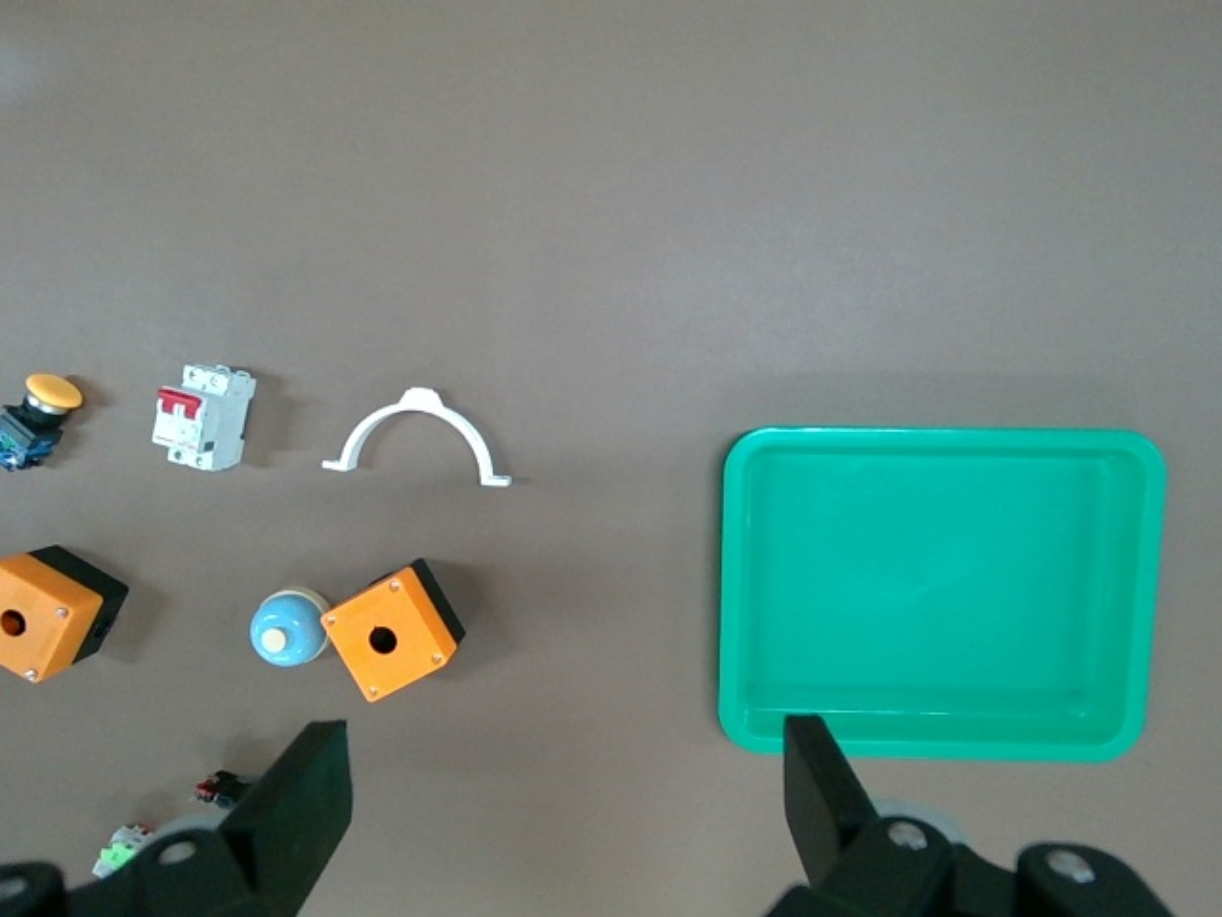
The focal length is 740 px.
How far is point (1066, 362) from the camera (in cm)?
57.2
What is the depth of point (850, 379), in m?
0.58
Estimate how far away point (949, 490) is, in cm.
58.8
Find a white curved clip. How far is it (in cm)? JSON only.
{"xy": [417, 400], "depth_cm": 58.7}
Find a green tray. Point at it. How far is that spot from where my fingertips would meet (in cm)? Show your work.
Where the fingertips would meet: pixel (566, 730), depth ~ 16.4 cm
Green tray: pixel (940, 591), depth ~ 59.7 cm
Ahead = object depth - fingertip depth = 59.7 - 16.4 = 43.3 cm
Right of the fingertips ~ 27.4 cm
Down from the fingertips ~ 4.6 cm
Total distance = sqrt(ahead**2 + right**2 + down**2) = sqrt(43.3**2 + 27.4**2 + 4.6**2) = 51.4 cm
